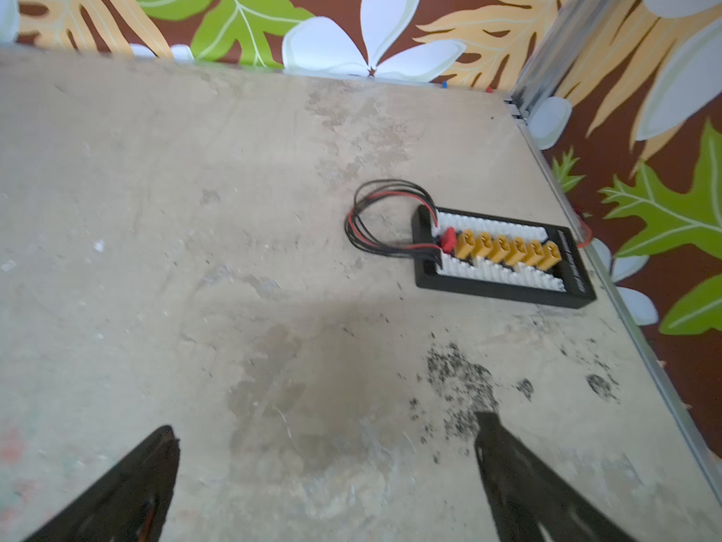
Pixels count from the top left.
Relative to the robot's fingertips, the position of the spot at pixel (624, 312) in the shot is higher.
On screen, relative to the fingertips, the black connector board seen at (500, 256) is higher.
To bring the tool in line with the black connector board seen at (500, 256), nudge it right.
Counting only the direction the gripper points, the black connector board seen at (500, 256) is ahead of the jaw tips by 6.3 in.
